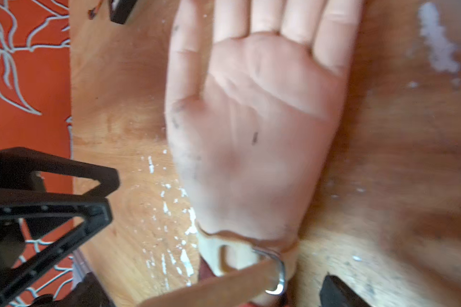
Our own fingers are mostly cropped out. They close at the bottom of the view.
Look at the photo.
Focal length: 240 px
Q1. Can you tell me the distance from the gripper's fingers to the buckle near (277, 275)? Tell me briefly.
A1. About 3.5 centimeters from the buckle near (277, 275).

